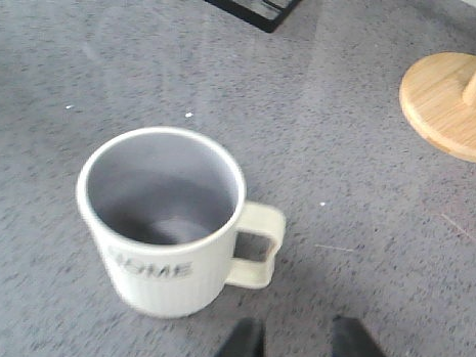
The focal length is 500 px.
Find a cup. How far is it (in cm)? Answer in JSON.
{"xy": [164, 209], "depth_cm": 34.6}
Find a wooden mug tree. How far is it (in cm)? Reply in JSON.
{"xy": [462, 101], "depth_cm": 48.1}
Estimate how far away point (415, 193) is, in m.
0.426
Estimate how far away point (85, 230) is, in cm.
35.4
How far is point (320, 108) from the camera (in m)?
0.458
